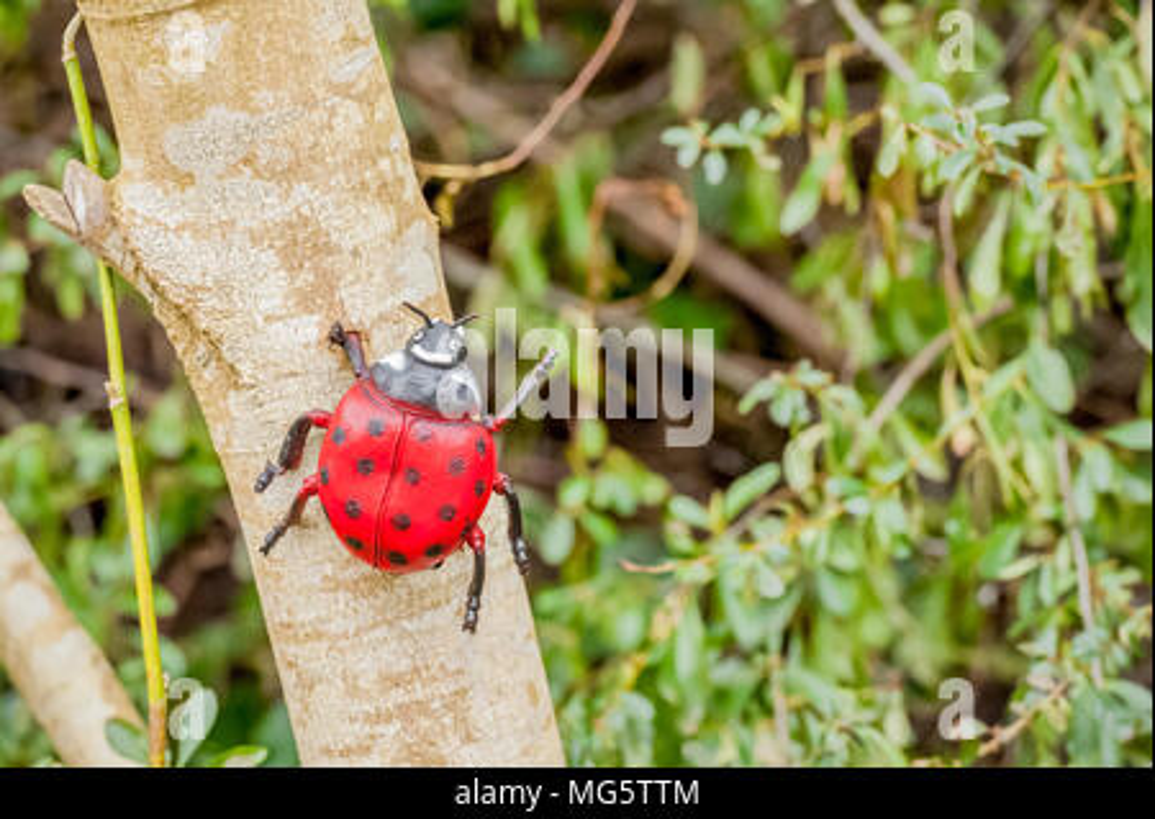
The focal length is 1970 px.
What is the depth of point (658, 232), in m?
1.026
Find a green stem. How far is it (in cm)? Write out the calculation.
Pixel: (124, 430)
Edge pixels: (73, 19), (160, 763)
Apparent span = √((160 - 73)² + (763 - 19)²) = 749 px
Real span ≈ 22.9 cm
Distance = focal length · real span / apparent span = 1970 · 22.9 / 749 = 60.2 cm
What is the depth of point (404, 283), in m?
0.570
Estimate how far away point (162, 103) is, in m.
0.549
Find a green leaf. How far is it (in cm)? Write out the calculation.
Pixel: (989, 258)
Edge pixels: (981, 309), (1002, 196)
Apparent span = √((1002 - 981)² + (309 - 196)²) = 115 px
Real span ≈ 4.5 cm
Distance = focal length · real span / apparent span = 1970 · 4.5 / 115 = 77.1 cm
